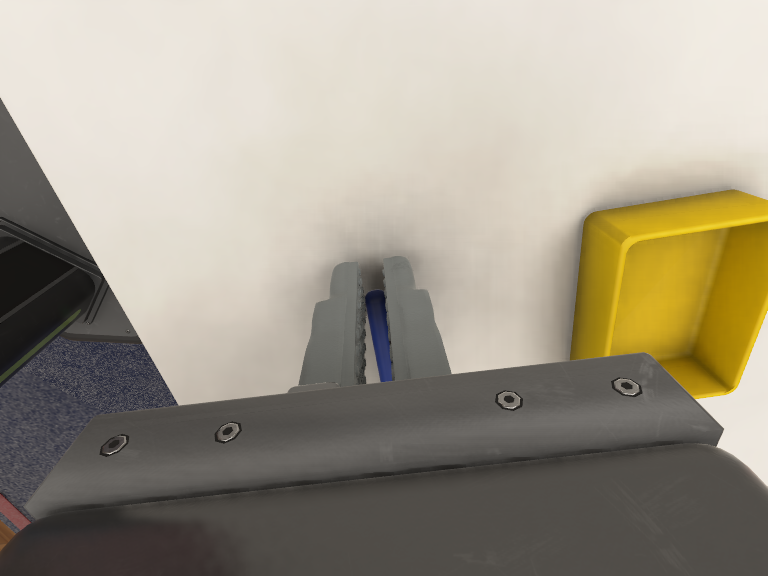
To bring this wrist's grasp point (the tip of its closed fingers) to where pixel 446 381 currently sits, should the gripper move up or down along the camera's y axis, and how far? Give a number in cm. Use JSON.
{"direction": "down", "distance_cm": 2.1}

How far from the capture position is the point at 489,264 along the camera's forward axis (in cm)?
17.7

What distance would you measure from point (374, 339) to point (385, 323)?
1.0 cm

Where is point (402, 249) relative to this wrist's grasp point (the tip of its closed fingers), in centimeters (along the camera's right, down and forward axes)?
(1.2, -1.4, 0.7)

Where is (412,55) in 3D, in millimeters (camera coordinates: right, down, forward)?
(10, -80, 136)

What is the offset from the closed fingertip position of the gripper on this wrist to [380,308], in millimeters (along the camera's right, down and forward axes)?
(3, 12, 2)

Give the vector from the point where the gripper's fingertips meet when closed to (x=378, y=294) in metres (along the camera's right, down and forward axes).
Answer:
(0.002, 0.006, 0.001)

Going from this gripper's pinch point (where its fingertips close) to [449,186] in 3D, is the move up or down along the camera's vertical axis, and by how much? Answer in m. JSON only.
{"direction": "up", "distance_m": 0.038}

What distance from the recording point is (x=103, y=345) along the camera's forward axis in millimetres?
1044

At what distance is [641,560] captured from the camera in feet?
0.150

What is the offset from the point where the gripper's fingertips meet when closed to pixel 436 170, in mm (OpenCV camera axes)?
(25, -43, -9)

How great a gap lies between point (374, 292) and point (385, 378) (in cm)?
4.4

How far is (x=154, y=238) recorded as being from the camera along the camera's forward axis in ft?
0.536

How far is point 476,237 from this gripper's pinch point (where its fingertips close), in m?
0.048

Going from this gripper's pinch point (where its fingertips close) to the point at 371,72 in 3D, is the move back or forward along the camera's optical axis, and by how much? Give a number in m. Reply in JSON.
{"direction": "back", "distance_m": 0.026}

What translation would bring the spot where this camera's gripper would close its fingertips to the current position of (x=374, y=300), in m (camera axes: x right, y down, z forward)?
(0.000, 0.008, 0.001)

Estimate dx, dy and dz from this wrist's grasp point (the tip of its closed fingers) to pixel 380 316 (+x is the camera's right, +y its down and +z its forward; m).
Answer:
(0.003, 0.015, 0.004)

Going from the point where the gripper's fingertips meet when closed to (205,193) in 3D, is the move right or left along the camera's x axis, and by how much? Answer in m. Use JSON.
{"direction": "left", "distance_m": 0.066}

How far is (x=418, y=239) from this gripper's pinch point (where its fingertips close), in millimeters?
27
